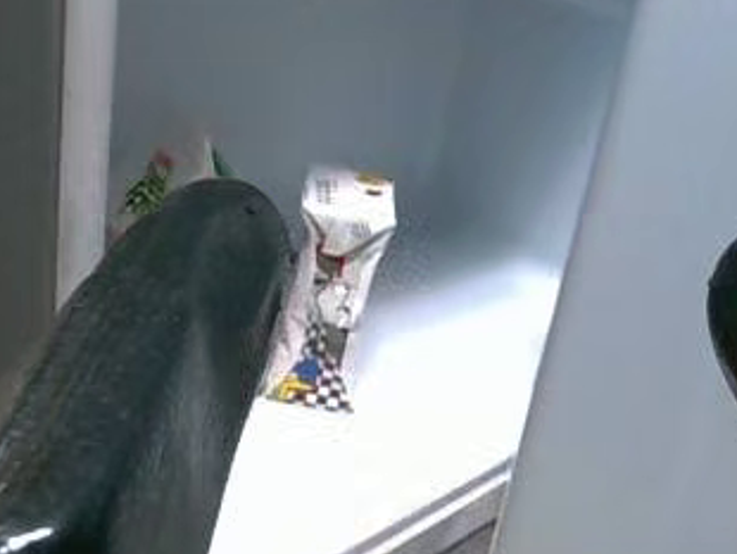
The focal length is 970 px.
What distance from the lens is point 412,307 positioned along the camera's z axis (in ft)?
1.810

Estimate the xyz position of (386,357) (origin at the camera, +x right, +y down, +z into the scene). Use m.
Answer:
(0.010, 0.042, 0.510)

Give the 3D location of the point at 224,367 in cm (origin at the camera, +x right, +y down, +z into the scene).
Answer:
(-1.2, 0.7, 8.0)

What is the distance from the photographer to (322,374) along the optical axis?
0.475 metres

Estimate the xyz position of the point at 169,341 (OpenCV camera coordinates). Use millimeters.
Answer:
(-14, 5, 71)

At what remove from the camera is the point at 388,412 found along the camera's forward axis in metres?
0.474

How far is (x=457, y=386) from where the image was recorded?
49.8 cm

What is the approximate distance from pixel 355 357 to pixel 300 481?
85 millimetres

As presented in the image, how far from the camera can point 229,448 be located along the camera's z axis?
0.281 feet

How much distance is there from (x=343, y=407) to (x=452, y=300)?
11.9 centimetres

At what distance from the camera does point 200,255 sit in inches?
3.21

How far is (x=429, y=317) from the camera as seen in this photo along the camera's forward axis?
0.545m

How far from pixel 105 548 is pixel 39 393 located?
1.2 cm

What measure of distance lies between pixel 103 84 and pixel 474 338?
13.99 inches

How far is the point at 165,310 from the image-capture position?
0.073 m

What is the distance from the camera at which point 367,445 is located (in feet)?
1.486
